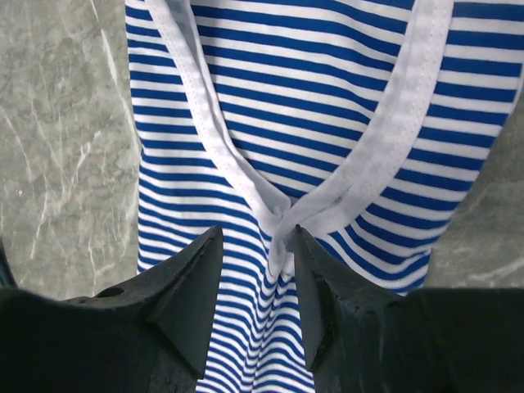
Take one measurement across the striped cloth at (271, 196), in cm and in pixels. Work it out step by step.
Actual span ≈ 18.6 cm
Opposite edges: (139, 196), (464, 196)
Apparent span = 464 - 139 = 325 px
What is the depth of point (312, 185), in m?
0.174
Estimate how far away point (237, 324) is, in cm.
22.1
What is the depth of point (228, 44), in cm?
16.6
